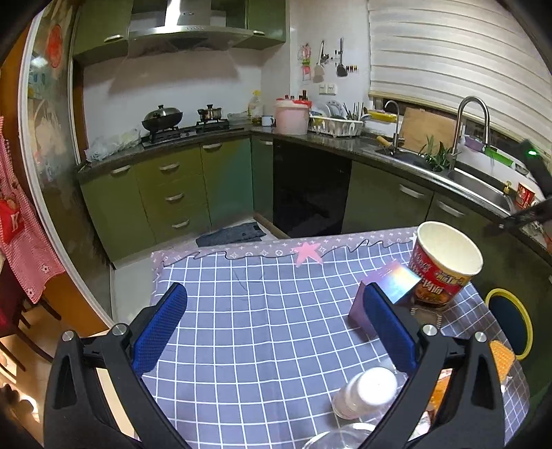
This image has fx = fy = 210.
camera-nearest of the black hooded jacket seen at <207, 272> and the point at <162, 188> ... No black hooded jacket in view
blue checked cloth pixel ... <262, 321>
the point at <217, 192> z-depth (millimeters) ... 1527
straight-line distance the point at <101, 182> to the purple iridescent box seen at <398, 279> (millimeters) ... 1468
